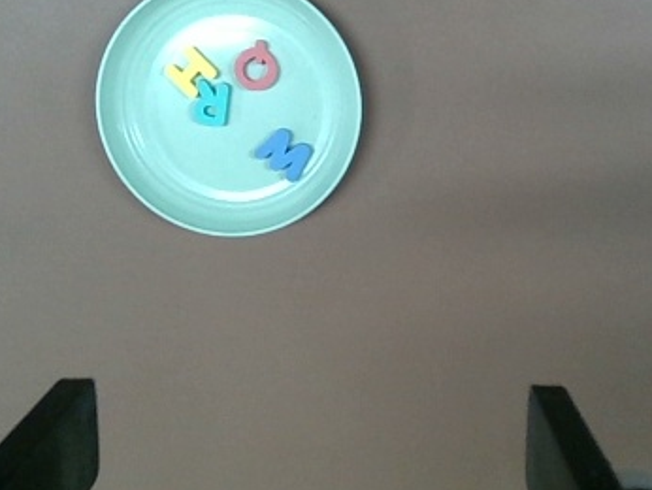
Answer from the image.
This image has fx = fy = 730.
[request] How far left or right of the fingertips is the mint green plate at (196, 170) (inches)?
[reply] Left 4.7 in.
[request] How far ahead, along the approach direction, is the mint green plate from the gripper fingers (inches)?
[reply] Approximately 16.3 in.
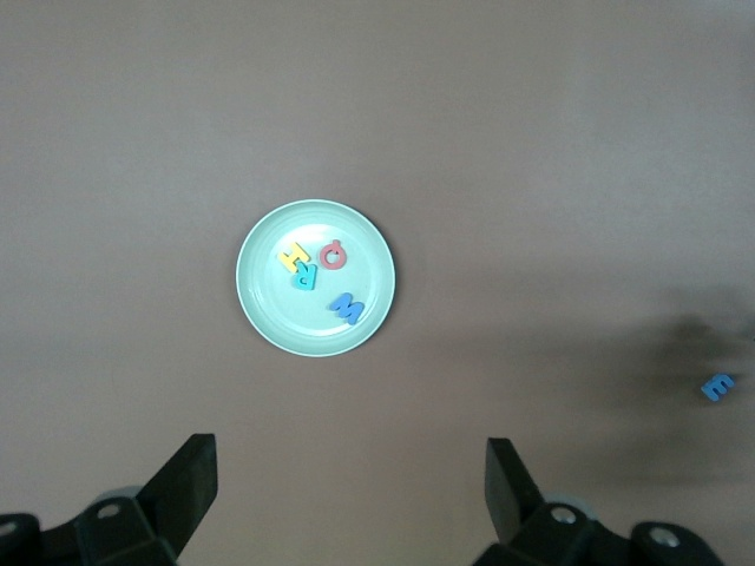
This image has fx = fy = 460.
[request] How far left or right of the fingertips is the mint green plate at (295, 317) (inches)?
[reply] Left 4.1 in.
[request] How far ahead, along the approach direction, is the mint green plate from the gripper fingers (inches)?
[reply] Approximately 17.2 in.
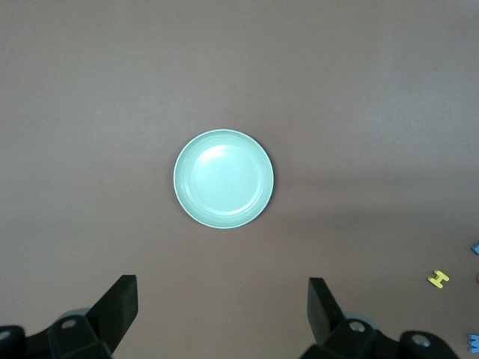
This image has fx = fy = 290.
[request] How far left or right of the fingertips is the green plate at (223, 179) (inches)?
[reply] Left 1.1 in.
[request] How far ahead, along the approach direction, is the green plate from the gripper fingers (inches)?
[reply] Approximately 17.3 in.
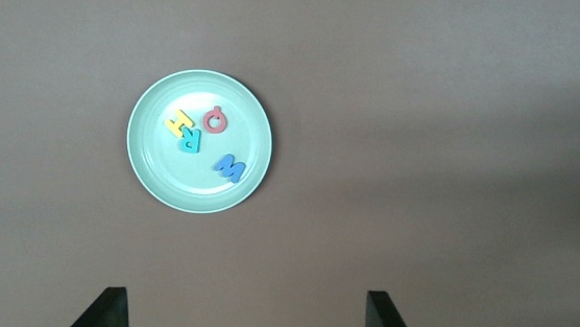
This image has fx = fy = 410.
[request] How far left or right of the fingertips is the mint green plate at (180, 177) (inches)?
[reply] Left 4.9 in.
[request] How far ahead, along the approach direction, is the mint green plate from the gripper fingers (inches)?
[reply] Approximately 16.6 in.
